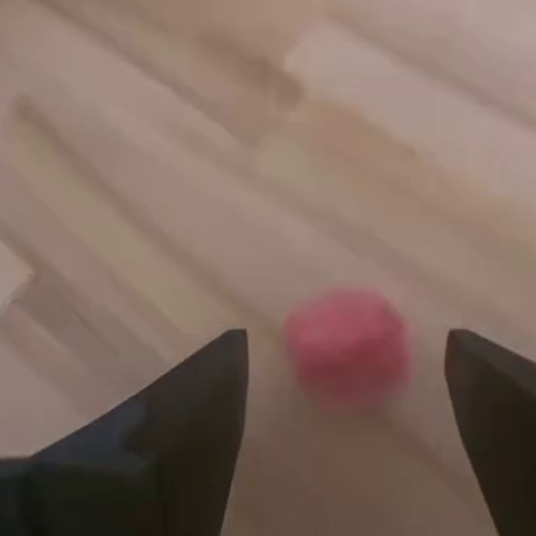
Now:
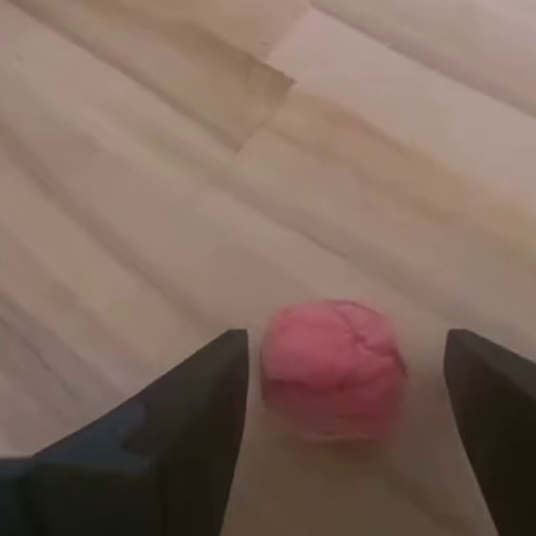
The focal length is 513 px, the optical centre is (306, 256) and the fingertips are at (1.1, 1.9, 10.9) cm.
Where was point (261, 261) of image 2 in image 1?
[285, 250]
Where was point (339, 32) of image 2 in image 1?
[348, 42]
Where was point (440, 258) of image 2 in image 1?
[444, 253]
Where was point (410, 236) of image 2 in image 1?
[417, 232]
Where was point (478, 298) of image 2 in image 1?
[478, 289]
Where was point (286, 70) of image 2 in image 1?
[300, 76]
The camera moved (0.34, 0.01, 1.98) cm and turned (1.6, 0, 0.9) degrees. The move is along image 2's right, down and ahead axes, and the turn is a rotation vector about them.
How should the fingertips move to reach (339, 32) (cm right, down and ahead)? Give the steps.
Match in image 1: (348, 42)
Lens distortion: small
With the camera's turn undone = (348, 42) rotated by (-1.6, 0, -0.9) degrees = (344, 58)
Disparity in y = 58 - 32 = 26 px
Pixels from centre = 58 - 256 = -198 px
Depth = (focal length * move down - pixels from centre * move ahead) / disparity = (513 * 0.01 - (-198) * 1.98) / 26 = (5.13 - (-392.04)) / 26 = 397.17 / 26 = 15.3 cm
Right of the camera = (x - centre x) * depth / focal length = (339 - 306) * 15.3 / 513 = 1.0 cm
Down from the camera = (y - centre y) * depth / focal length = (32 - 256) * 15.3 / 513 = -6.7 cm
From the fingertips = (right, down, depth) - fingertips = (1.0, -6.7, 15.3) - (1.1, 1.9, 10.9) = (-0.1, -8.6, 4.4) cm
Would closing now pinch that exact spot? no
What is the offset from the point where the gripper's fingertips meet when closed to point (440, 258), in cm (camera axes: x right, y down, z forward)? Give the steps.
Match in image 1: (444, 253)
Lens distortion: small
With the camera's turn undone = (444, 253) rotated by (-1.6, 0, -0.9) degrees = (444, 265)
Disparity in y = 265 - 258 = 7 px, too small to triangulate
Depth: about 12.1 cm
Right of the camera = (x - centre x) * depth / focal length = (440 - 306) * 12.1 / 513 = 3.2 cm
Down from the camera = (y - centre y) * depth / focal length = (258 - 256) * 12.1 / 513 = 0.0 cm
From the fingertips = (right, down, depth) - fingertips = (3.2, 0.0, 12.1) - (1.1, 1.9, 10.9) = (2.1, -1.9, 1.2) cm
Would closing now pinch that exact spot? no
